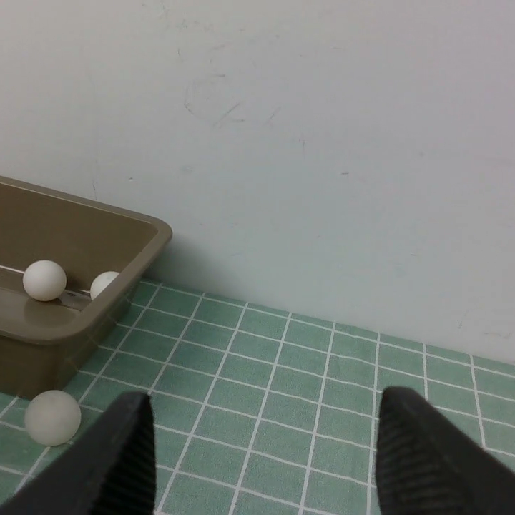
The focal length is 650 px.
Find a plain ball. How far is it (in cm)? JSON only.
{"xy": [53, 410], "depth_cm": 47.4}
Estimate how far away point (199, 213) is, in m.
0.67
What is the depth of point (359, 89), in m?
0.58
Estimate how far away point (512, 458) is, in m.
0.55
